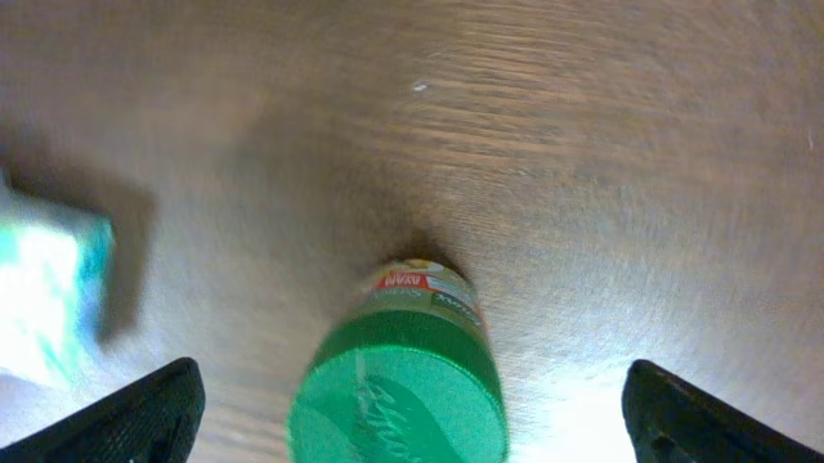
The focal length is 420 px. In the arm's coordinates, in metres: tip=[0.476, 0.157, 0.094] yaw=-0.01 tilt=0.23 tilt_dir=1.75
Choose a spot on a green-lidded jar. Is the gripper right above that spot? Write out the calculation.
Green-lidded jar: at (399, 404)
Spot straight below the gripper: (411, 336)
Gap right in the image ~ -0.003 m
Gap up in the image ~ -0.017 m
Image right, in the arm's axes = (cos(yaw), sin(yaw)) = (cos(-0.01), sin(-0.01)) = (1.000, -0.010)
Image up, in the arm's axes = (-sin(yaw), cos(yaw)) = (0.010, 1.000)
Move = gap right * image right + gap up * image up = -0.003 * (1.000, -0.010) + (-0.017) * (0.010, 1.000) = (-0.003, -0.017) m
Goal = tip + move = (0.476, 0.157) + (-0.003, -0.017) = (0.473, 0.140) m
Length of the move = sqrt((-0.003)**2 + (-0.017)**2) = 0.017 m
Lined up (within 0.02 m)? 0.017 < 0.02, so yes
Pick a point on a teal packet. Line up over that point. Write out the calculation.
Teal packet: at (56, 237)
Spot straight below the gripper: (411, 336)
Gap right in the image ~ -0.154 m
Gap up in the image ~ 0.013 m
Image right, in the arm's axes = (cos(yaw), sin(yaw)) = (cos(-0.01), sin(-0.01)) = (1.000, -0.010)
Image up, in the arm's axes = (-sin(yaw), cos(yaw)) = (0.010, 1.000)
Move = gap right * image right + gap up * image up = -0.154 * (1.000, -0.010) + 0.013 * (0.010, 1.000) = (-0.154, 0.015) m
Goal = tip + move = (0.476, 0.157) + (-0.154, 0.015) = (0.322, 0.172) m
Length of the move = sqrt((-0.154)**2 + 0.015**2) = 0.155 m
Lined up before moving (within 0.02 m)? 0.155 >= 0.02, so no
